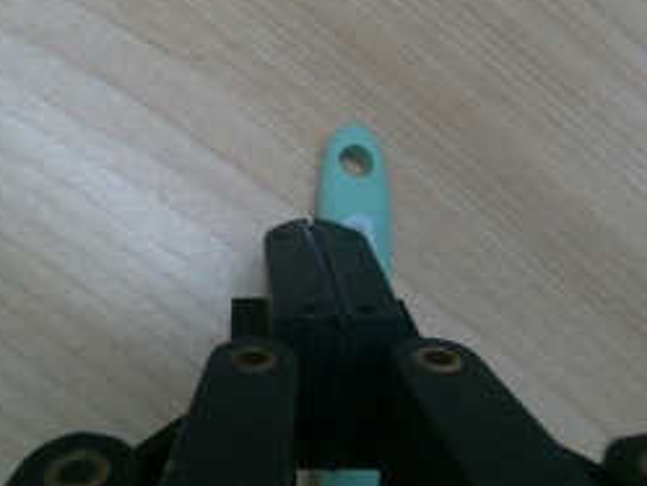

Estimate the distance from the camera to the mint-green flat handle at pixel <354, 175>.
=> 5.0 inches
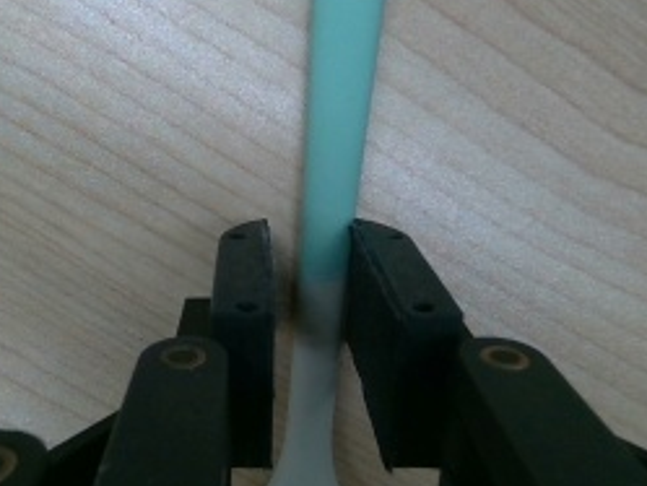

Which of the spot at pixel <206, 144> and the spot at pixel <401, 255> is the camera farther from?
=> the spot at pixel <206, 144>
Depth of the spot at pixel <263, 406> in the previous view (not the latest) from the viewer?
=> 2.4 inches
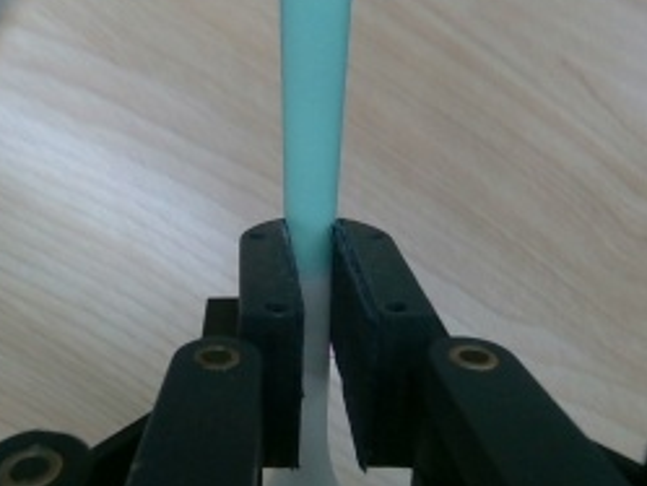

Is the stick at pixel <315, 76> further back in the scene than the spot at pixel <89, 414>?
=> no
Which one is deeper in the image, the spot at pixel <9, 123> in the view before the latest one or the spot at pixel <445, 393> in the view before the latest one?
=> the spot at pixel <9, 123> in the view before the latest one
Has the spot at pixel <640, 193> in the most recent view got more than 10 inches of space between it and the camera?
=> no
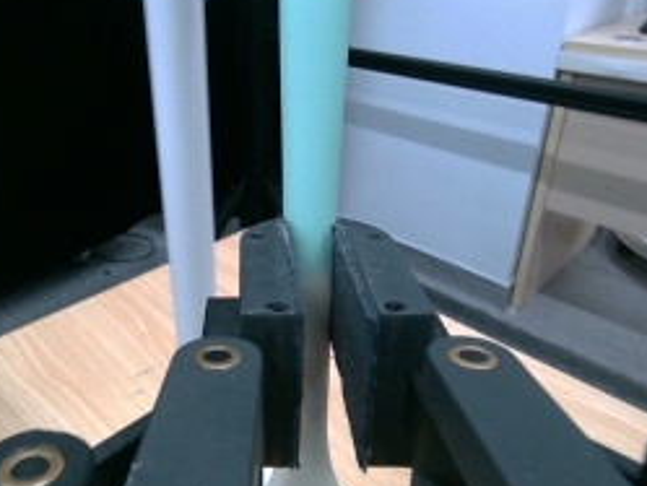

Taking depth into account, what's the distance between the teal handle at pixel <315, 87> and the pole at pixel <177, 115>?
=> 4.5 inches
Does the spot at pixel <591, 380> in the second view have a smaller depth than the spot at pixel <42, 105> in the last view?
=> yes
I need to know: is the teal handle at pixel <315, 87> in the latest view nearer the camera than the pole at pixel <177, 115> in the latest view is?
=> yes
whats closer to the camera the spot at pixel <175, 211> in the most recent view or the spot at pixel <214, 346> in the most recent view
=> the spot at pixel <214, 346> in the most recent view
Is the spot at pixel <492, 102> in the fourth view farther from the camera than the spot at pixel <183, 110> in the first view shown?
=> yes
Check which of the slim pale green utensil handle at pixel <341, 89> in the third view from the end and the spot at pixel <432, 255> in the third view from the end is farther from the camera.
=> the spot at pixel <432, 255> in the third view from the end
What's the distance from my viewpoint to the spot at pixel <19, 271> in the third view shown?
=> 6.7 inches
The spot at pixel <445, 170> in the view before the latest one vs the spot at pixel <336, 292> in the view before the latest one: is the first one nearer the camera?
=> no
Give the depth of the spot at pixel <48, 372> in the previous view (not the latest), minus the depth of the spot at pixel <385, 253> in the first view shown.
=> 1.7 inches
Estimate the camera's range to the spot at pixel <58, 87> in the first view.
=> 4.6 inches
